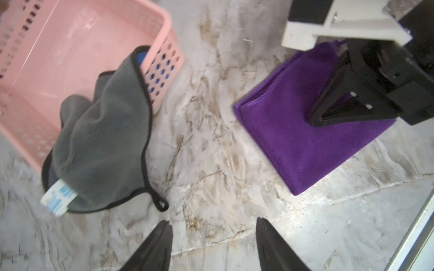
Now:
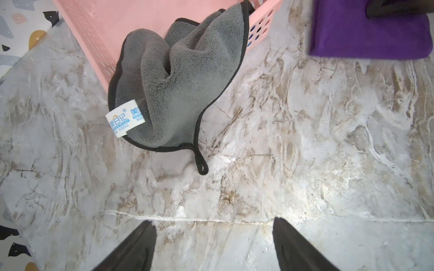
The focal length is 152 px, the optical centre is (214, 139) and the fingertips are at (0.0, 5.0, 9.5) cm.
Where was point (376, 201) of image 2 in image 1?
[329, 184]
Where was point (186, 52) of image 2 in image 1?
[82, 128]
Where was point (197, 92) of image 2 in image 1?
[111, 155]
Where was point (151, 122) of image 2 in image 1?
[82, 194]
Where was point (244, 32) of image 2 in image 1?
[139, 81]
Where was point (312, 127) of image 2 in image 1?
[250, 133]
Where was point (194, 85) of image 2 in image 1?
[101, 153]
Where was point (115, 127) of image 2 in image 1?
[52, 209]
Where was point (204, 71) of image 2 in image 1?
[104, 138]
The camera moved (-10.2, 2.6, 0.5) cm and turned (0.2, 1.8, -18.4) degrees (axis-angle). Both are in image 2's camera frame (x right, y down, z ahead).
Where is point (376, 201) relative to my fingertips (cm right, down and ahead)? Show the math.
In image 1: (329, 184)
Lens distortion: small
With the camera's turn undone = (329, 184) rotated by (-0.2, -1.8, 18.4) degrees = (302, 216)
Parallax in x = 302 - 376 = -74 px
Pixels from centre = 302 - 214 = 88 px
Depth = (focal length * move right - pixels from centre * move ahead) / parallax = (152 * (-10.2) - 88 * 0.5) / (-74) = (-1550.4 - 44) / (-74) = -1594.4 / (-74) = 21.5 cm
Right of the camera ≈ 23.0 cm
Down from the camera ≈ 8.2 cm
Offset = (right, down, depth) - fingertips = (23.0, 8.2, 21.5) - (0.0, 5.0, 9.5) = (23.0, 3.2, 12.0) cm
Is that point where the fingertips would close? no
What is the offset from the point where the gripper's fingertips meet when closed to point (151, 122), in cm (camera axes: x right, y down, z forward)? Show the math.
In image 1: (82, 194)
Lens distortion: small
With the camera's turn undone = (82, 194) rotated by (-0.2, -1.8, 18.4) degrees = (62, 150)
Parallax in x = 62 - 151 = -89 px
Pixels from centre = 62 - 214 = -152 px
Depth = (focal length * move right - pixels from centre * move ahead) / parallax = (152 * (-10.2) - (-152) * 0.5) / (-89) = (-1550.4 - (-76)) / (-89) = -1474.4 / (-89) = 16.6 cm
Right of the camera ≈ -6.8 cm
Down from the camera ≈ -1.7 cm
Offset = (right, down, depth) - fingertips = (-6.8, -1.7, 16.6) - (0.0, 5.0, 9.5) = (-6.8, -6.7, 7.1) cm
Is that point where the fingertips would close? no
